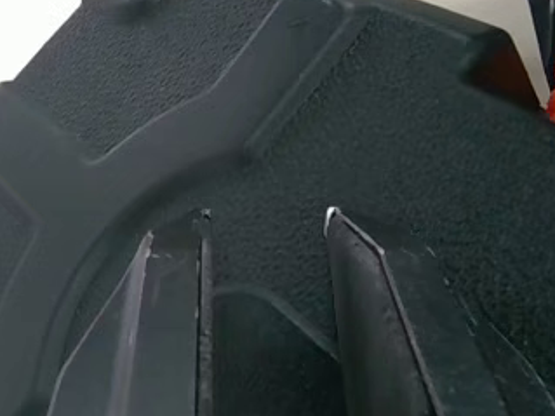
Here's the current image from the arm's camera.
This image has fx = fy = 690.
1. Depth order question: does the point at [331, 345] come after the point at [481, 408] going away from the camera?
Yep
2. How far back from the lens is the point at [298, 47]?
Approximately 12.4 cm
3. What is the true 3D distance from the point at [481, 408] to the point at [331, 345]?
Approximately 3.4 cm
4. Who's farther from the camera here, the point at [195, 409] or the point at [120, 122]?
The point at [120, 122]
